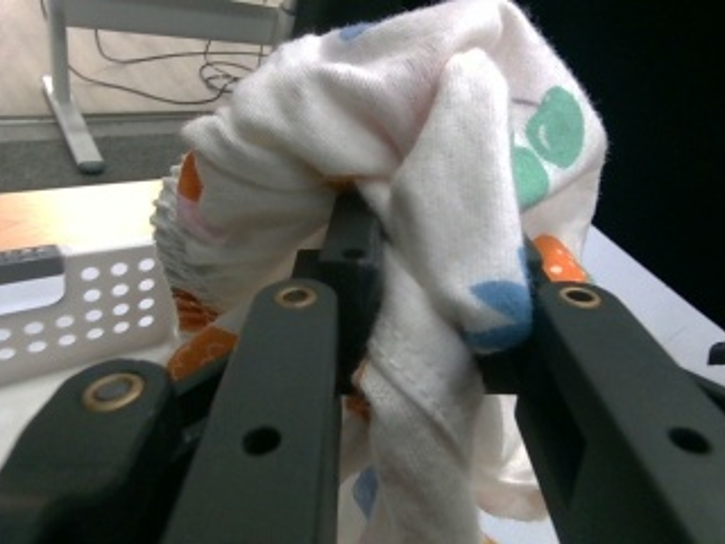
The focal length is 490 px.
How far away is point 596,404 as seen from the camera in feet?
0.195

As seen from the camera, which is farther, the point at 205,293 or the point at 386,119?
the point at 205,293

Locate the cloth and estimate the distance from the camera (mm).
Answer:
[406, 182], 87 mm

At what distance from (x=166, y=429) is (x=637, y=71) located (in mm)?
1218

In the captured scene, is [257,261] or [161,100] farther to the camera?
[161,100]

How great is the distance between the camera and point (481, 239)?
0.082 meters

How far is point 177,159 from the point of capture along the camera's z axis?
5.296 feet

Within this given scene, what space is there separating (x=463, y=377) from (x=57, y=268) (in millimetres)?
247

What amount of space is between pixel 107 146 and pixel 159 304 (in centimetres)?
145.5

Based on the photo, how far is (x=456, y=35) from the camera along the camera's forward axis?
0.302ft

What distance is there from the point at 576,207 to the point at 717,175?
106.4cm

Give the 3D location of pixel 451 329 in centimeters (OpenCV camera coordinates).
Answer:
(1.5, 1.0, 8.3)

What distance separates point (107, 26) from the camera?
157.2 cm

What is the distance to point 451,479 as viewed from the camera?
82 millimetres

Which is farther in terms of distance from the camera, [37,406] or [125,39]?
[125,39]

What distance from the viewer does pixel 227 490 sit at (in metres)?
0.048

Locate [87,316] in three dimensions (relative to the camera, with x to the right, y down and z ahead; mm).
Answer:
(-158, 25, 286)

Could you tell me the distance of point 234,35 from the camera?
6.045 feet
